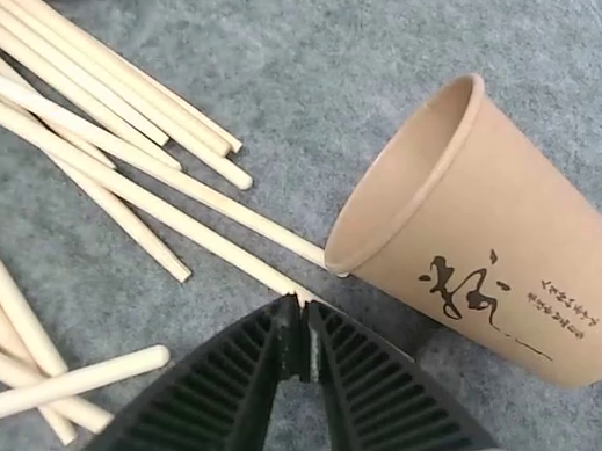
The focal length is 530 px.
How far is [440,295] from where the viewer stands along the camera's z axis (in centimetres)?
12.9

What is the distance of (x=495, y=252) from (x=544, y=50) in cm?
11.8

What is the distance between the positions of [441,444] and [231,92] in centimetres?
11.9

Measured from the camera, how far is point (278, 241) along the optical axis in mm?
155

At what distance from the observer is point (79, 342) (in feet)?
0.47

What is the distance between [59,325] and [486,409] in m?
0.12

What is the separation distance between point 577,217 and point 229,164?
9.4cm

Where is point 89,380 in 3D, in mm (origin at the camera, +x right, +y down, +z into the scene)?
(-53, 39, 138)

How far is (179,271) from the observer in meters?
0.15

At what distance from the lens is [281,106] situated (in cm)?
16.6

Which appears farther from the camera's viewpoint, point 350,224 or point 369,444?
point 350,224

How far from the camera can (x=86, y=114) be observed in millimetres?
151

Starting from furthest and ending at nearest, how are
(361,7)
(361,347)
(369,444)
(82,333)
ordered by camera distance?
(361,7) > (82,333) > (361,347) > (369,444)

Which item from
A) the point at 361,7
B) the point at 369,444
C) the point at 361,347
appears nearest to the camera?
the point at 369,444

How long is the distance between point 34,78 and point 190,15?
4.9cm

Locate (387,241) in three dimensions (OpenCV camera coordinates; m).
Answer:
(0.020, 0.004, 0.120)

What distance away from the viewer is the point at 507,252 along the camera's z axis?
122mm

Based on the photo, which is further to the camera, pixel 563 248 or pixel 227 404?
pixel 563 248

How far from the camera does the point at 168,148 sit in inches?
6.12

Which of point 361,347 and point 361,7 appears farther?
point 361,7

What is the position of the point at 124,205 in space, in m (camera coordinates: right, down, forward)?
(-0.049, -0.006, 0.149)

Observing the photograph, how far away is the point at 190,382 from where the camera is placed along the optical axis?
96 mm

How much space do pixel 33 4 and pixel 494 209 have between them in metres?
0.14
